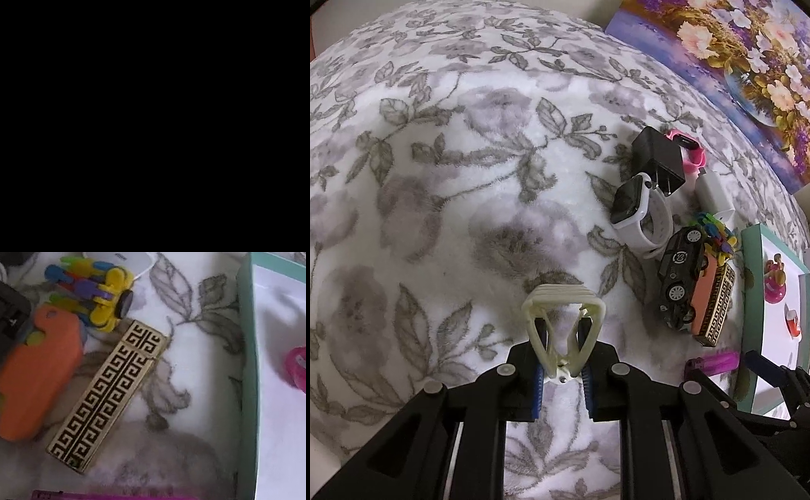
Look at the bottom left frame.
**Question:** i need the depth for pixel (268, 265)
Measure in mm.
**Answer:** About 163 mm.

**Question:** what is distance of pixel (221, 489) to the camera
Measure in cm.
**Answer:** Around 12.8 cm.

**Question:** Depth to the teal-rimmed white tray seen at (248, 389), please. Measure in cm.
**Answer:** 13.2 cm, roughly.

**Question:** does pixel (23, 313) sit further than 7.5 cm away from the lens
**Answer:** yes

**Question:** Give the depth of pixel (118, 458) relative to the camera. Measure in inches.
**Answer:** About 5.0 in from the camera.

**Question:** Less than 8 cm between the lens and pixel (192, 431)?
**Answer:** no

